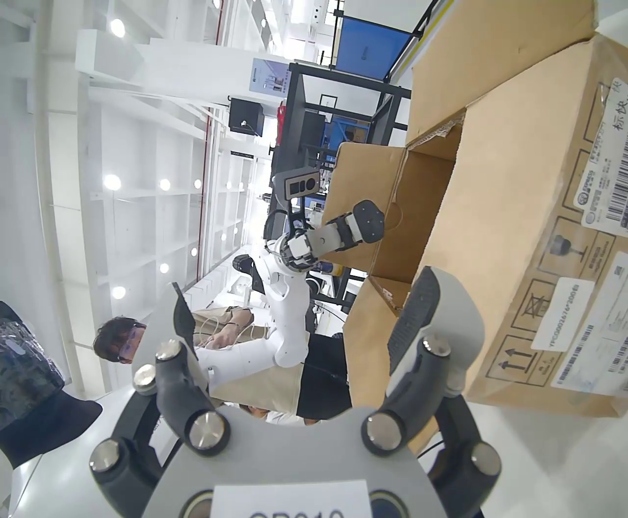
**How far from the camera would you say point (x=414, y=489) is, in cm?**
5

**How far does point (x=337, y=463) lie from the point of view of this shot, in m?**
0.05

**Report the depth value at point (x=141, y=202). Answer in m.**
4.04

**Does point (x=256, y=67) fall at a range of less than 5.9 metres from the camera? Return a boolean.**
True

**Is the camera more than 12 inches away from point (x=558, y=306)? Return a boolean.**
False

